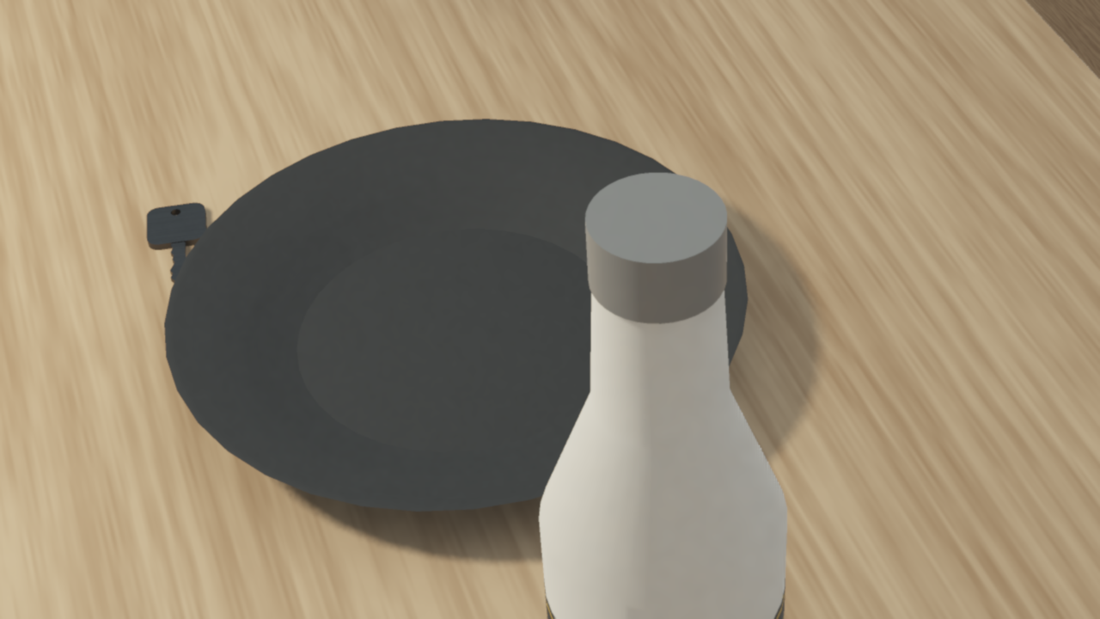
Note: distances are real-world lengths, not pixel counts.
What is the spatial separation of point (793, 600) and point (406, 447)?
14.5cm

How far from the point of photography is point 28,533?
68.3 centimetres

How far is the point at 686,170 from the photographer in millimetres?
810

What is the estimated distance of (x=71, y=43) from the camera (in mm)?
900

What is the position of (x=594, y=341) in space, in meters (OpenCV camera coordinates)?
(0.010, 0.007, 0.447)

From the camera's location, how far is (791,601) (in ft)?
2.114

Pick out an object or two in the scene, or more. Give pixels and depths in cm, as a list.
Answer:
- bottle (661, 430): 44.9 cm
- key (175, 230): 79.4 cm

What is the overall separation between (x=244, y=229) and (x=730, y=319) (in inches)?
7.48

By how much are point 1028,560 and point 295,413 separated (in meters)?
0.253

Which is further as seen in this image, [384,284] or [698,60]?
[698,60]

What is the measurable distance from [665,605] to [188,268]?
33.1 cm

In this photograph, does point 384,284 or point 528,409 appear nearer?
point 528,409

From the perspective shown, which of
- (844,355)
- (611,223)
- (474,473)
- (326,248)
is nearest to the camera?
(611,223)

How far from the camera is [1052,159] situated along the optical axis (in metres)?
0.803

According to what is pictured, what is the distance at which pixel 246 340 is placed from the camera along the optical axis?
2.404ft

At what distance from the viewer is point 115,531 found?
0.682 meters

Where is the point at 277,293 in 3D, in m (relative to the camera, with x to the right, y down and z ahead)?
(-0.102, -0.006, 0.754)

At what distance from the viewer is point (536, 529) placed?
0.673m
